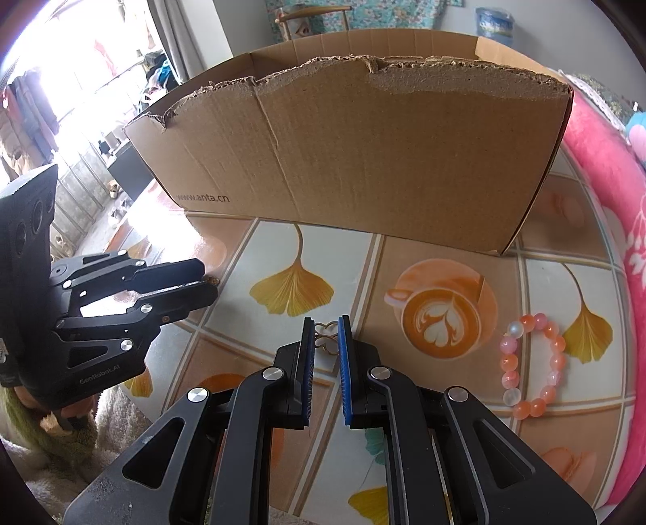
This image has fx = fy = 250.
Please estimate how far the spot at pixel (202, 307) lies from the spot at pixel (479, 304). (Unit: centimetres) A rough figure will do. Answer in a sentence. The distance of the spot at pixel (202, 307) from the spot at pixel (479, 304) is about 16 centimetres.
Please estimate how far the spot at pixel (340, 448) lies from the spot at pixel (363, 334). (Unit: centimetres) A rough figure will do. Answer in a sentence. The distance of the spot at pixel (340, 448) from the spot at pixel (363, 334) is about 6 centimetres.
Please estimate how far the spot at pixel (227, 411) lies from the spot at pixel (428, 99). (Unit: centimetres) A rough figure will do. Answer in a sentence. The distance of the spot at pixel (227, 411) from the spot at pixel (428, 99) is about 13 centimetres.
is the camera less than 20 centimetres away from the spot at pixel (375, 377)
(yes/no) yes
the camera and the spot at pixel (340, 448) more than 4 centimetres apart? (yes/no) yes
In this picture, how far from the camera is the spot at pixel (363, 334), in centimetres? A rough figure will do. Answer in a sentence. From the viewpoint of this photo, the spot at pixel (363, 334) is 12 centimetres away.
